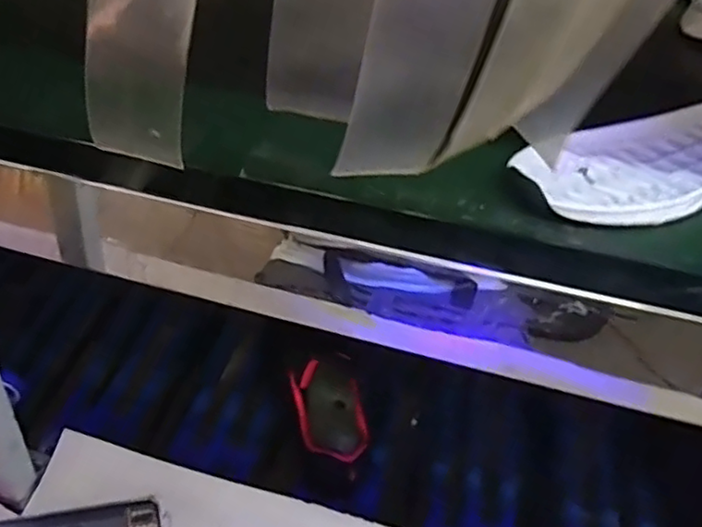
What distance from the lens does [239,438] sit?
0.711 metres

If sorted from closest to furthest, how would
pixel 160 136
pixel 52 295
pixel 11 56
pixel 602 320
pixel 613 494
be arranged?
pixel 160 136
pixel 11 56
pixel 613 494
pixel 52 295
pixel 602 320

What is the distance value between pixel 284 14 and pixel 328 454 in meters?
0.460

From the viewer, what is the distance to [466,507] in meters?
0.704

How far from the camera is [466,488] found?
0.722m

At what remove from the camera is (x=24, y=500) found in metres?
0.546

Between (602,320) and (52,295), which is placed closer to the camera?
(52,295)

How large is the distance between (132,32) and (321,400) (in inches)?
18.73

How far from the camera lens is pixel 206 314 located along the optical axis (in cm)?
82.3

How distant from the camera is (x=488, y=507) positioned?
2.329 ft

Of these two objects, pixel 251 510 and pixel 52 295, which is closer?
pixel 251 510

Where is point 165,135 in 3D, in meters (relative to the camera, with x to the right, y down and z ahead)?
(-0.083, -0.057, 0.280)

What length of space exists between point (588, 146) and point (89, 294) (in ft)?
2.211

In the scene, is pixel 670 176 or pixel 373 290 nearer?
pixel 670 176

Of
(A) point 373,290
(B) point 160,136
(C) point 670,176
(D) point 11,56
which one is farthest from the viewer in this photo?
(A) point 373,290

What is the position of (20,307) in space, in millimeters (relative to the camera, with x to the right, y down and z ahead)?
(-448, 59, 818)

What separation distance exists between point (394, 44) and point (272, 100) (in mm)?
81

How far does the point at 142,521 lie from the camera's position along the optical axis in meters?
0.545

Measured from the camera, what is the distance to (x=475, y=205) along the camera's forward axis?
1.559ft

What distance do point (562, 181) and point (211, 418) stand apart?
0.459 m

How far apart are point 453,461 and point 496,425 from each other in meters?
0.080

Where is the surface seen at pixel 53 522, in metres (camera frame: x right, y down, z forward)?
(-0.263, 0.230, 0.532)

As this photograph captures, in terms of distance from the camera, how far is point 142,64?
0.264 metres
